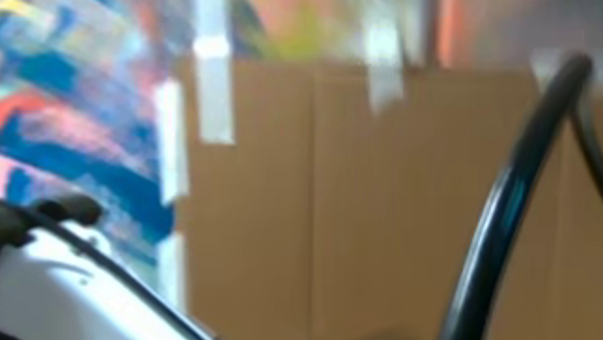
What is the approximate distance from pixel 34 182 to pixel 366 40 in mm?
560

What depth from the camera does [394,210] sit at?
875 mm

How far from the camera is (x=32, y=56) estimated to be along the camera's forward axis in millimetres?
998

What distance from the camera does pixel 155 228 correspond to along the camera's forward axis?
974 mm

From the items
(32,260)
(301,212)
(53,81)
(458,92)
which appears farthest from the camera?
(53,81)

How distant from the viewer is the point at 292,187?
907 millimetres

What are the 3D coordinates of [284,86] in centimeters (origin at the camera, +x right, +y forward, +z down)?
(-2.0, 90.2, -11.7)

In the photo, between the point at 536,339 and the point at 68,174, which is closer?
the point at 536,339

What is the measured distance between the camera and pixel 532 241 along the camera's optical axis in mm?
863

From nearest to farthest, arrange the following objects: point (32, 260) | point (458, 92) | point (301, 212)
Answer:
1. point (32, 260)
2. point (458, 92)
3. point (301, 212)

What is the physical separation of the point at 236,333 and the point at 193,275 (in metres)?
0.110

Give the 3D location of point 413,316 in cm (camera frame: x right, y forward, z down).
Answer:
(16.8, 88.2, 22.0)

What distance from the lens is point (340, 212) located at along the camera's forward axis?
0.893 m

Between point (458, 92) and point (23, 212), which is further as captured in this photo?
point (458, 92)

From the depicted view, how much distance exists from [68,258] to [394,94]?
60.8 centimetres

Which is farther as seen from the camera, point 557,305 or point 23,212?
point 557,305

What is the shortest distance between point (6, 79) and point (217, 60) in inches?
13.06

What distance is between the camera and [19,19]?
999 mm

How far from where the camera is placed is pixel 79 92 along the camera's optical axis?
0.986m

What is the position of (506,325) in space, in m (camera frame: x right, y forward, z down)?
(0.317, 0.885, 0.240)

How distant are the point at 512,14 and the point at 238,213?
0.490 metres

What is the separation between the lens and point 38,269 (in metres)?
0.322

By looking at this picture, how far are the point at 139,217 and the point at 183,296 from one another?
0.139 metres
